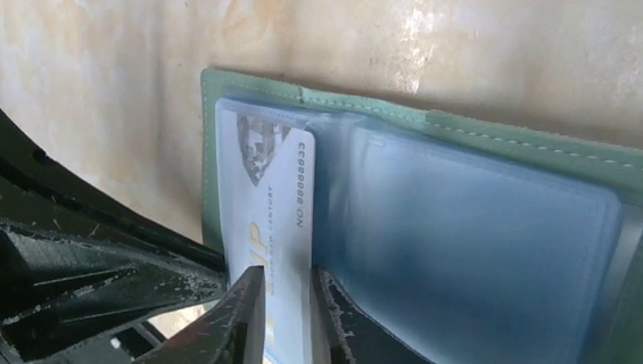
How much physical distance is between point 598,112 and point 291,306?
0.355 ft

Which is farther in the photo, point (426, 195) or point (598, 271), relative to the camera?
point (426, 195)

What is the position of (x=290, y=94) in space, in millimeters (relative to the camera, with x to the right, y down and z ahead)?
(-10, -28, 159)

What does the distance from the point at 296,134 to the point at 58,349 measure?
0.399 feet

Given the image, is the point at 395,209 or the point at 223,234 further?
the point at 223,234

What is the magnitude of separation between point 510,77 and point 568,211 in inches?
1.31

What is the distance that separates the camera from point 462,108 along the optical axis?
0.126 metres

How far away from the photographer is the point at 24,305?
0.165m

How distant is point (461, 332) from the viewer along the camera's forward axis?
129 millimetres

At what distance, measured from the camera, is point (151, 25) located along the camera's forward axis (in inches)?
8.01

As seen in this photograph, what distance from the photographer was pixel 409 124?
13.4cm

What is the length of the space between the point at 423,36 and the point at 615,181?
5.7cm

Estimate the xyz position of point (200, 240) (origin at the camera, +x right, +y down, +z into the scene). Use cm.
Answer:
(-5.3, 2.6, 21.3)

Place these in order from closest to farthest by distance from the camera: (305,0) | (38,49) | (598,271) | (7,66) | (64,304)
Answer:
(598,271) < (305,0) < (64,304) < (38,49) < (7,66)

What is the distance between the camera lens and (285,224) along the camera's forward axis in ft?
0.521

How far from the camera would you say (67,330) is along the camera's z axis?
0.179 metres

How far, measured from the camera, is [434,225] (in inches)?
5.09
